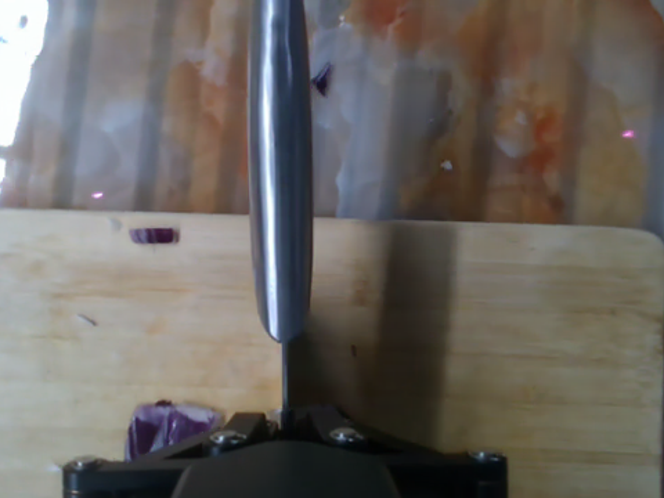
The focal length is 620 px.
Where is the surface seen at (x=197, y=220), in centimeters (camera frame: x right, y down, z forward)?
(-6.1, -1.3, 27.9)

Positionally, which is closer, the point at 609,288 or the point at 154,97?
the point at 609,288

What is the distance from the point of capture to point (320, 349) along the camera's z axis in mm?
279

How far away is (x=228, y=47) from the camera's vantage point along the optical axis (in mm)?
302

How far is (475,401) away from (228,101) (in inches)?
7.08

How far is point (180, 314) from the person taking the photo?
0.278m

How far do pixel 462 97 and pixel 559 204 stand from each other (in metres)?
0.067

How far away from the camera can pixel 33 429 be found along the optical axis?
0.276 meters

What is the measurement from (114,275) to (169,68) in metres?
0.105

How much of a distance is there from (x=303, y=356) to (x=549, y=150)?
150mm

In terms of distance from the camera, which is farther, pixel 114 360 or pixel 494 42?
pixel 494 42

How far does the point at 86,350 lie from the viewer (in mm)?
277

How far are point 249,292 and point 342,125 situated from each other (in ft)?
0.303

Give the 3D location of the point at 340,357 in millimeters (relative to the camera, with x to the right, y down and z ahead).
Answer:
(4, 48, 278)

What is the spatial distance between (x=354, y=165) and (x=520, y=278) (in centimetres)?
9.1

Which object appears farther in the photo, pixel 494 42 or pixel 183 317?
pixel 494 42

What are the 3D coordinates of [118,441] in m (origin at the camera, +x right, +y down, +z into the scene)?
(-0.096, 0.087, 0.277)

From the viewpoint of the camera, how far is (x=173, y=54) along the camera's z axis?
302mm

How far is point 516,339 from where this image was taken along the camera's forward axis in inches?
10.98

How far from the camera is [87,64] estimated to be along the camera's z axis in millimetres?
302

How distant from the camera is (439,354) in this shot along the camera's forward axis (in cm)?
27.9
